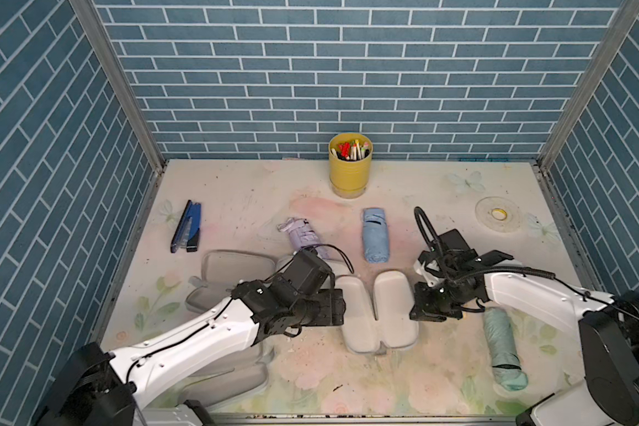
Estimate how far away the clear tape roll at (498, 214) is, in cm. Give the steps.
Opposite edges: (476, 214), (520, 214)
Actual span ~ 11.9 cm
Span in the image = 520 - 476 = 44 px
Focal length ~ 410 px
Depth = focal length * actual span / span in the image = 410 * 11.9 / 44 = 110.9 cm
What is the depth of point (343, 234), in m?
1.078
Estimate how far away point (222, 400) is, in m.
0.765
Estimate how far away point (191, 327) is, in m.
0.509
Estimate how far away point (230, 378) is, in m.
0.835
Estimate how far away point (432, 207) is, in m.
1.129
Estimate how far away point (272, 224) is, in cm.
108.7
